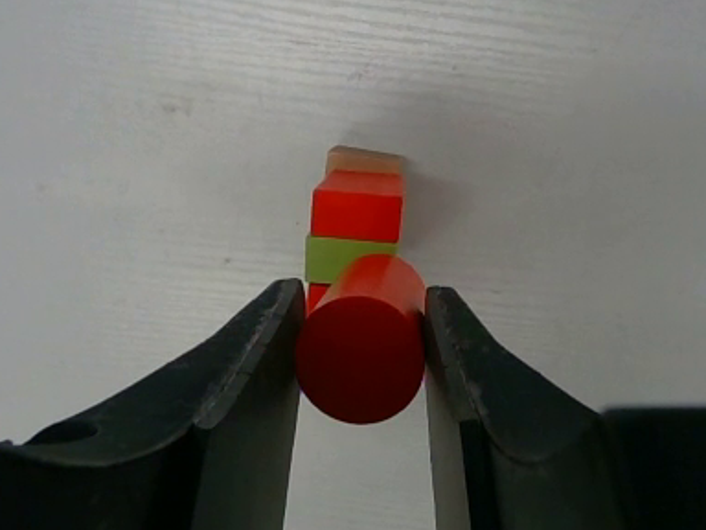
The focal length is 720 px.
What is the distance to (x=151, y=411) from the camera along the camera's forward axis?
83 millimetres

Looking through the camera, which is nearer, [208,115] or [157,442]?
[157,442]

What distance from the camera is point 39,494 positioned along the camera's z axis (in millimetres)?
46

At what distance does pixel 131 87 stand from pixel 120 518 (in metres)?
0.237

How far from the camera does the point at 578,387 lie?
0.276 meters

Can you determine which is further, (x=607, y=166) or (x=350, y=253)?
(x=607, y=166)

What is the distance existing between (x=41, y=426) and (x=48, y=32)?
6.14 inches

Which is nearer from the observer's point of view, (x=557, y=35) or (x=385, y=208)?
(x=385, y=208)

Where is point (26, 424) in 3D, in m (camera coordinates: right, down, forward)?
(-0.132, 0.064, 0.303)

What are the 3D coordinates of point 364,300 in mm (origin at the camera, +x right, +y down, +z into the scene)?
(2, 6, 132)

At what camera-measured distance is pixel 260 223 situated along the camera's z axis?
27.3 cm

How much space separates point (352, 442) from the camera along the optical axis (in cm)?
29.1

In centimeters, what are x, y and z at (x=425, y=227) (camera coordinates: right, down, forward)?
(2.7, -1.4, 26.7)

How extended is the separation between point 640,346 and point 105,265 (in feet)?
0.680

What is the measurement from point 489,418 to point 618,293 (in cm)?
20.6

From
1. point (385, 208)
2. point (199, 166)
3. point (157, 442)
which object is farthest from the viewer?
point (199, 166)

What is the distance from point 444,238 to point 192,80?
0.109m

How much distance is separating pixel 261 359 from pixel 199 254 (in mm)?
182

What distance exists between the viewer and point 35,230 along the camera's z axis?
28.2 cm

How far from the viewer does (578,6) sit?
242 mm

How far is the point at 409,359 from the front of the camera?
5.20 inches

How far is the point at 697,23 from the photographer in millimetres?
239

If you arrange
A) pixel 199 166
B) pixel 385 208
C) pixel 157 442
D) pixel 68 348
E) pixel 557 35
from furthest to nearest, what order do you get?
pixel 68 348, pixel 199 166, pixel 557 35, pixel 385 208, pixel 157 442
